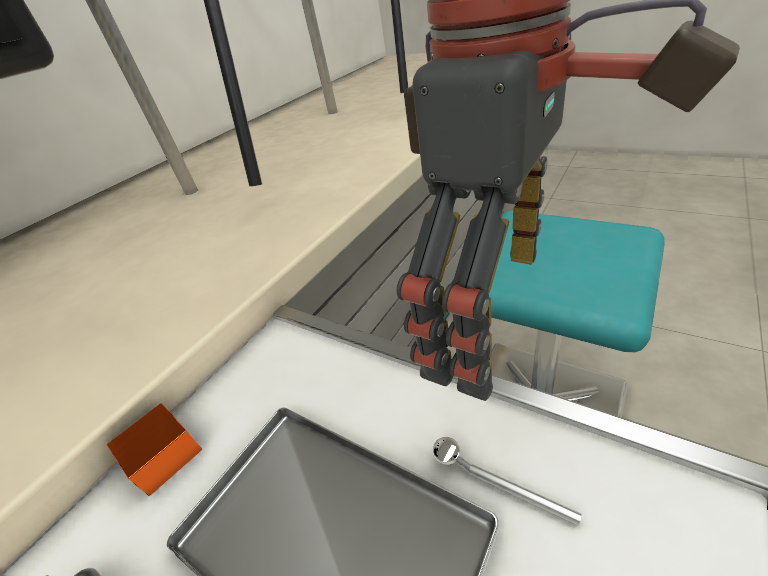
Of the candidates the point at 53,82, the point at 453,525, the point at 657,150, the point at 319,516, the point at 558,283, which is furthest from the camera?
the point at 657,150

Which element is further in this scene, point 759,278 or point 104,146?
point 759,278

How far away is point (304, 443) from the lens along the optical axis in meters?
0.539

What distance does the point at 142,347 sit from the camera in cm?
64.8

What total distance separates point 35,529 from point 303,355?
0.391 metres

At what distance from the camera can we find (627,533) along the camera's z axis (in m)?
0.403

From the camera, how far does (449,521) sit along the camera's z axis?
1.428ft

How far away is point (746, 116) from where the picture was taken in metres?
2.458

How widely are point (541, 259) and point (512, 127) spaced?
35.61 inches

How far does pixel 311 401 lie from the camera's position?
0.595m

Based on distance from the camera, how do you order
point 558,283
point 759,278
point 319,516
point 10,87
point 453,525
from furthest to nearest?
1. point 759,278
2. point 10,87
3. point 558,283
4. point 319,516
5. point 453,525

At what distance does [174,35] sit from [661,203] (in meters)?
2.571

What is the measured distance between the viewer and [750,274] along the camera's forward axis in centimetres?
179.1

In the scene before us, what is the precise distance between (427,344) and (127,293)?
772mm

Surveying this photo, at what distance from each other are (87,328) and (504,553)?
75.2 cm

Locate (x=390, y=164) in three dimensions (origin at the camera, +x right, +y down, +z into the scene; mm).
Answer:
(18, -334, 1076)

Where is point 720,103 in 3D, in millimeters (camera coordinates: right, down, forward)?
(2102, -1153, 2484)

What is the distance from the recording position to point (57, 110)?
1.139m

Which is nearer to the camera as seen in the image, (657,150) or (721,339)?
(721,339)

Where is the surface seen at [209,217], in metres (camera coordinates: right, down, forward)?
(-0.440, -0.178, 1.002)

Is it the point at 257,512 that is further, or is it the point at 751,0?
the point at 751,0

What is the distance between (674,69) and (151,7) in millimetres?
1640

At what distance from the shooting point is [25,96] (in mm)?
1076
